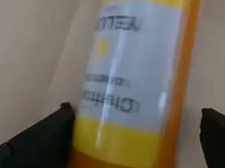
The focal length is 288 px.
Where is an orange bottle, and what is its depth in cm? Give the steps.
Pixel: (133, 58)
Edges: (85, 77), (185, 93)
Size in the image = sqrt((185 - 85)**2 + (93 - 77)**2) = 101 px
Physical size ~ 3.1 cm
Distance from the camera = focal length * physical size / size in the image = 288 * 3.1 / 101 = 8.8 cm
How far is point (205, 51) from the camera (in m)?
0.118
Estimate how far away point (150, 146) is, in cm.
8.1
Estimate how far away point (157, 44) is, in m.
0.083
